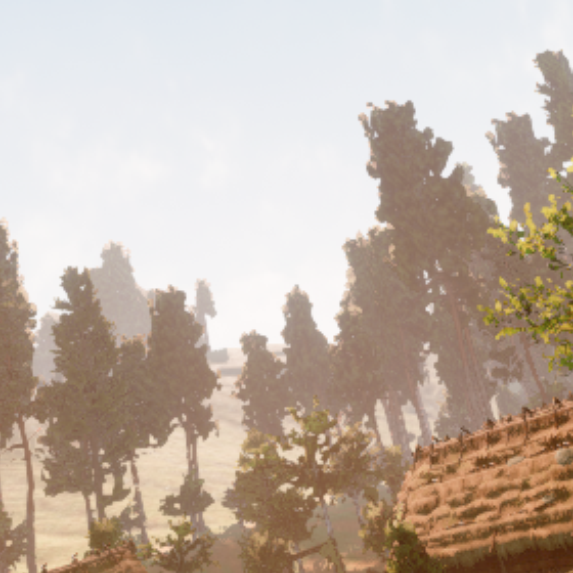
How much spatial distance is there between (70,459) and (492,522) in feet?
194

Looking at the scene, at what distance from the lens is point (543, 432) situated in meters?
30.3

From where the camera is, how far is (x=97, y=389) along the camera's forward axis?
279ft

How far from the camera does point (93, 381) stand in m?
80.8

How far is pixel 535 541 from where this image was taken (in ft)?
89.3

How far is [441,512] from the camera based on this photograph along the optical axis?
32313 millimetres

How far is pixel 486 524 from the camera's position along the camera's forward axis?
29.5 m

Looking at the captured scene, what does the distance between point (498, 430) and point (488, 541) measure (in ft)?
18.0

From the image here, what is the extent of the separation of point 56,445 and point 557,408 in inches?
2433

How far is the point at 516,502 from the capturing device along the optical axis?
1146 inches

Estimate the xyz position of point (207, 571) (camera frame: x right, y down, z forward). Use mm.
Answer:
(-6558, 27343, 73290)

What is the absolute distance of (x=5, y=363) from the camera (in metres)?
79.8

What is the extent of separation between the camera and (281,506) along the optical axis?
205 feet

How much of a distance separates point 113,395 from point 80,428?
455 centimetres

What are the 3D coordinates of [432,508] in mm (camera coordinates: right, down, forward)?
(7441, 10472, 33121)

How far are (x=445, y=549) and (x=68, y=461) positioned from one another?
55716 millimetres

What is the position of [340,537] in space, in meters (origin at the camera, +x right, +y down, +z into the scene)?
(6.92, 26.32, 76.49)
